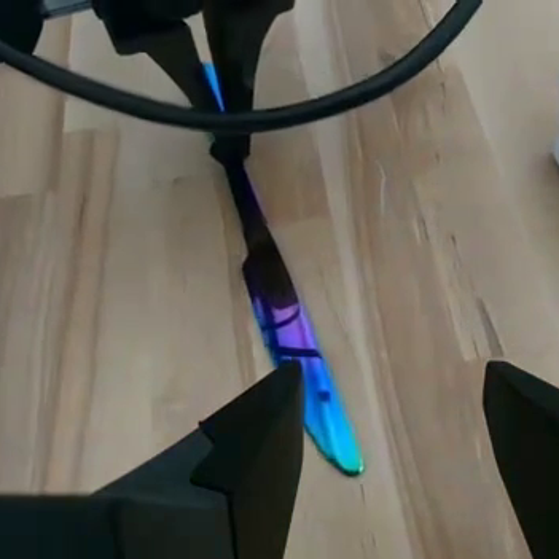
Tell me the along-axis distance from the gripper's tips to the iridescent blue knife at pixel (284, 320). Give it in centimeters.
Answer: 11.2 cm.
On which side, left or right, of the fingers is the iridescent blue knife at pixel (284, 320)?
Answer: Left.
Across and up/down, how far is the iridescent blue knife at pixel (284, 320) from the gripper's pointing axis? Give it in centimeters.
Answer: Left 3.7 cm; down 3.7 cm.
